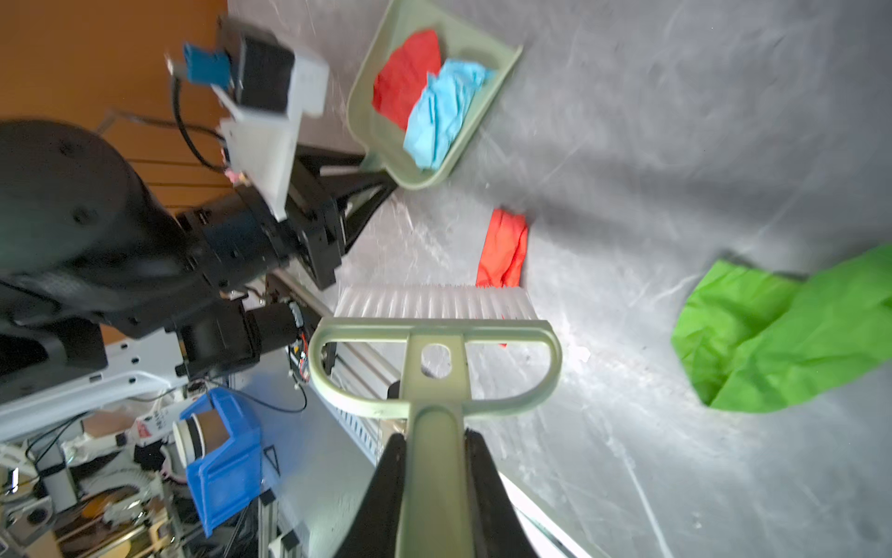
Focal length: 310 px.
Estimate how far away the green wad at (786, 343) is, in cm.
13.2
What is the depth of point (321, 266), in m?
0.222
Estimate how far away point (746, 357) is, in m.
0.141
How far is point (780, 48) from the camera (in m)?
0.134
